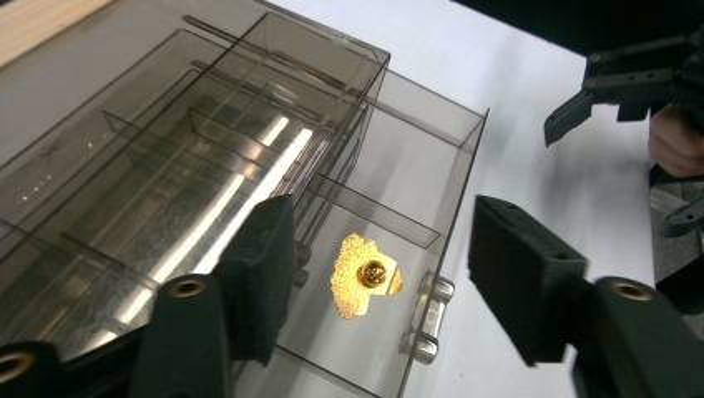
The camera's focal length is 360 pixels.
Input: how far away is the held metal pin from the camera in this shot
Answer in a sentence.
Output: The camera can't see the held metal pin from here.
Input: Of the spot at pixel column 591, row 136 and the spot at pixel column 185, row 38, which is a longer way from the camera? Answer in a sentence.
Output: It's the spot at pixel column 591, row 136.
